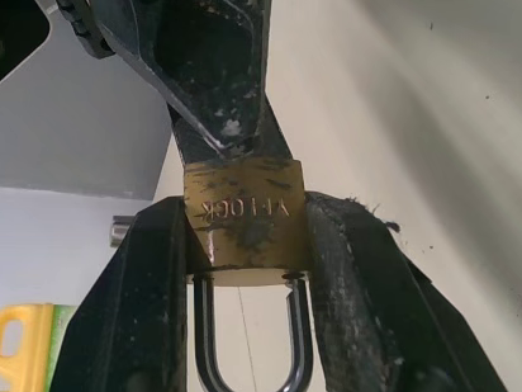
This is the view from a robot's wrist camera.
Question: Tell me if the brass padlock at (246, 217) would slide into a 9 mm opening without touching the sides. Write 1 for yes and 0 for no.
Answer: 0

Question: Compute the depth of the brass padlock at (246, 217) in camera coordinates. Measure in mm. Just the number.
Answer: 89

